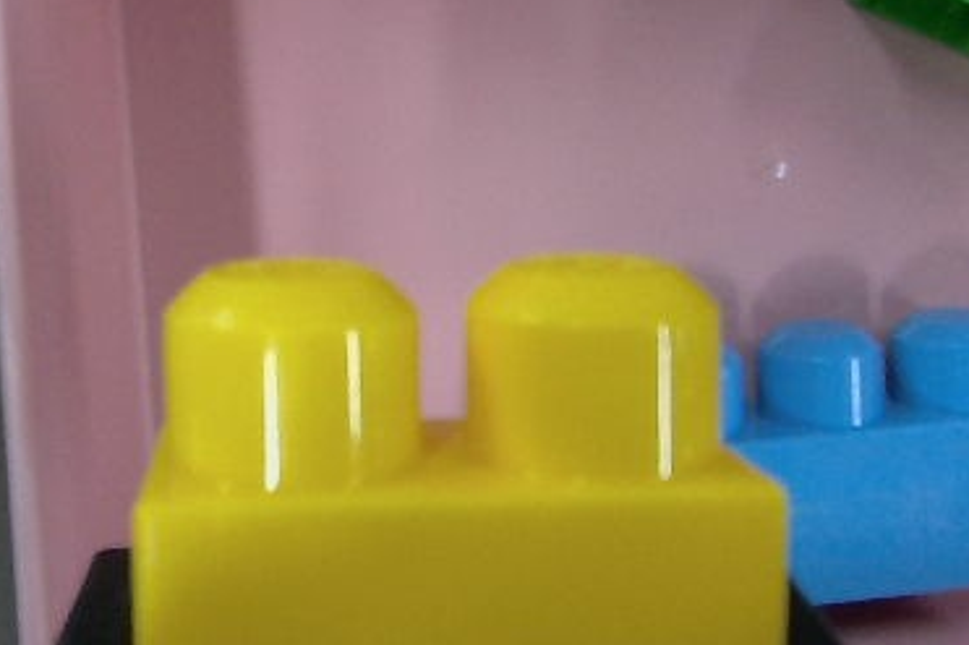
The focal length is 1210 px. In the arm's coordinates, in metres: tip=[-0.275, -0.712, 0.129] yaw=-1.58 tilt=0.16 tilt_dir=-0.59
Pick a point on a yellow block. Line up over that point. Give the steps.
Yellow block: pixel (460, 567)
Spot straight below the gripper: (443, 585)
Gap right in the picture ≈ -0.003 m
Gap up in the picture ≈ 0.013 m
Picture right, in the arm's axes = (cos(yaw), sin(yaw)) = (cos(-1.58), sin(-1.58)) = (-0.009, -1.000)
Picture up, in the arm's axes = (-sin(yaw), cos(yaw)) = (1.000, -0.009)
Move = gap right * picture right + gap up * picture up = -0.003 * (-0.009, -1.000) + 0.013 * (1.000, -0.009) = (0.013, 0.003) m
Target = tip + move = (-0.275, -0.712) + (0.013, 0.003) = (-0.262, -0.709) m
Distance to move = sqrt(0.013^2 + 0.003^2) = 0.013 m
Lined up before the move (within 0.02 m)? 0.013 < 0.02, so yes
